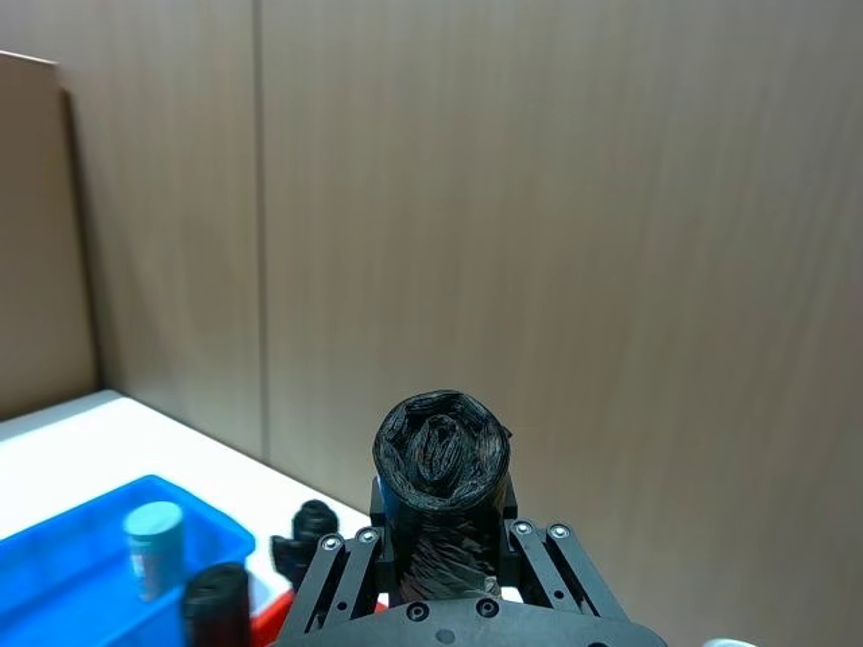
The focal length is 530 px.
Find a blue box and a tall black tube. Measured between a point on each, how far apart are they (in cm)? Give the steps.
Blue box: pixel (70, 589), depth ≈ 50.5 cm
Tall black tube: pixel (441, 448), depth ≈ 13.2 cm
Gap across the image ≈ 41.3 cm
Depth gap = 50.5 − 13.2 = 37.3 cm
Distance = √(gap across the image² + depth gap²) = √(41.3² + 37.3²) = 55.7 cm
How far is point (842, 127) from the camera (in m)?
0.33
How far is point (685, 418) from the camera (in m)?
0.42
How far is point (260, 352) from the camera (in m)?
0.69
